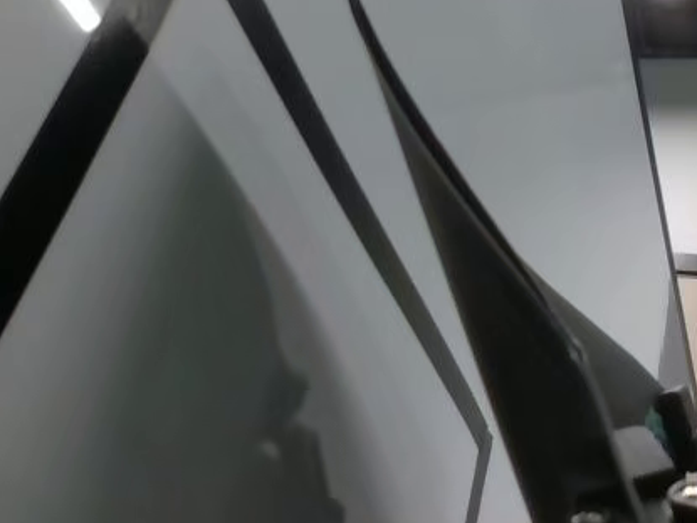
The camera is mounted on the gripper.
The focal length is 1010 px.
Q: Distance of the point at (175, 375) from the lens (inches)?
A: 10.0
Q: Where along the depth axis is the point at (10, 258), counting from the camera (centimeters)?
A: 20.6
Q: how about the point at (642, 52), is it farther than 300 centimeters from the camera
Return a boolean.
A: false
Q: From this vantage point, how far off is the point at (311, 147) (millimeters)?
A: 320
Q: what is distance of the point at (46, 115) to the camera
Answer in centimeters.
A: 21.5
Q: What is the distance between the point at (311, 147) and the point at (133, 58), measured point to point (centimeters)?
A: 8.9
